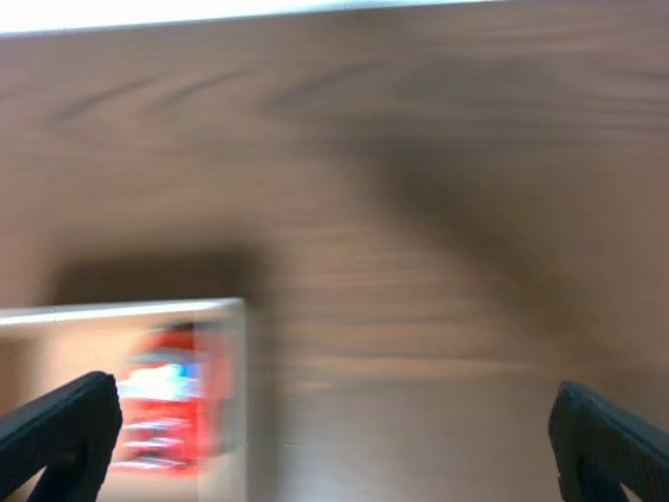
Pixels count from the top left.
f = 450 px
- What's the range from the camera to the spot at pixel [257, 119] in cm? Reply in plain English.
- From the lens, the spot at pixel [257, 119] is about 41.1 centimetres away.
- Estimate, in the real 3D scene, the distance from the spot at pixel [257, 119] to the spot at pixel [538, 191]. Answer in cm. Reply in plain English.
- The Euclidean distance from the spot at pixel [257, 119] to the spot at pixel [538, 191] measures 25.7 centimetres.
- How far away from the viewer does the spot at pixel [416, 147] sit in cm? Reply in plain English.
- Relative to the camera, the spot at pixel [416, 147] sits at a depth of 40.3 centimetres.
